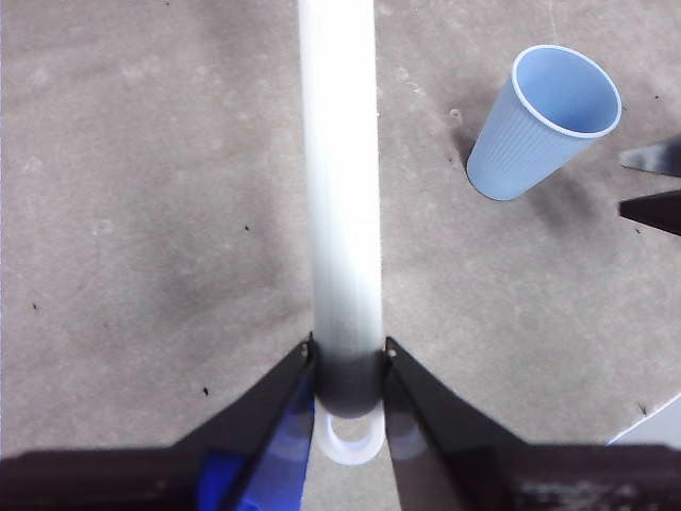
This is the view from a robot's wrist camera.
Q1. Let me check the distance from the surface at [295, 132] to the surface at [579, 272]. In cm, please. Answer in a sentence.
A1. The Euclidean distance from the surface at [295, 132] to the surface at [579, 272] measures 26.7 cm.

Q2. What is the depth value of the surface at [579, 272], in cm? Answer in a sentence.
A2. The distance from the camera to the surface at [579, 272] comes out to 40.8 cm.

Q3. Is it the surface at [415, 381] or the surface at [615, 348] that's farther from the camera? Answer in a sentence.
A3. Given the surface at [415, 381] and the surface at [615, 348], the farther one from the lens is the surface at [615, 348].

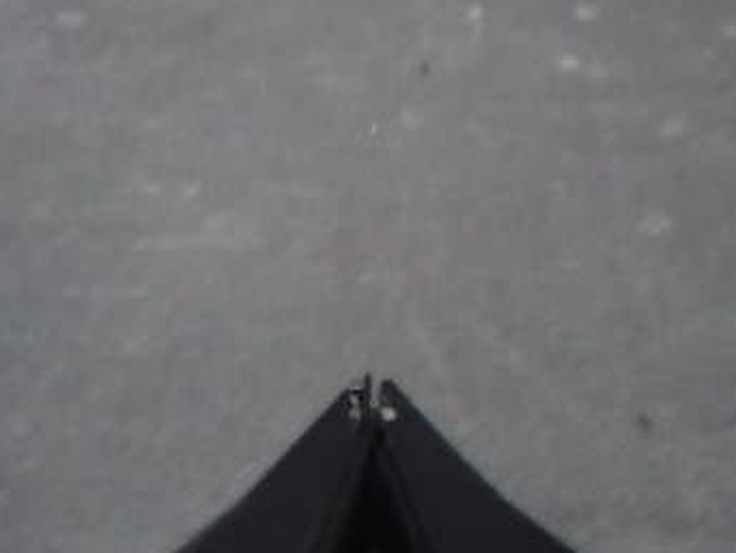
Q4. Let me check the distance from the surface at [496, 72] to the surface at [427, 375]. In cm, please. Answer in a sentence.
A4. The Euclidean distance from the surface at [496, 72] to the surface at [427, 375] measures 23.0 cm.

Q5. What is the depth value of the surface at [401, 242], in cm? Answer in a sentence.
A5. The distance from the camera to the surface at [401, 242] comes out to 37.0 cm.

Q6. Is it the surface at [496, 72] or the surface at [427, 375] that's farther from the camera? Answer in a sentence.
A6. Given the surface at [496, 72] and the surface at [427, 375], the farther one from the lens is the surface at [496, 72].

